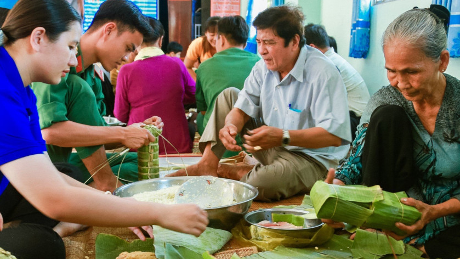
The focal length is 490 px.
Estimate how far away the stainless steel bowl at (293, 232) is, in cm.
220.1
